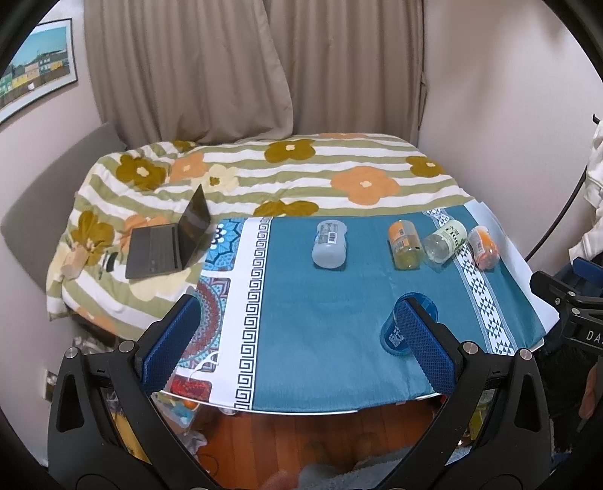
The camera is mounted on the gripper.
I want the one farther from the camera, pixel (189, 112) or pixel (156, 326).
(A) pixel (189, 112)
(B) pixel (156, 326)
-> A
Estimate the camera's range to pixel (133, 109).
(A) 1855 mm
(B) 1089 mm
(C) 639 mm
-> B
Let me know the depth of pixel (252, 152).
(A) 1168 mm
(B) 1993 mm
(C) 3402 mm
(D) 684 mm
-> A
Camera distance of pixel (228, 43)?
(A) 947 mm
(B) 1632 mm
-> A
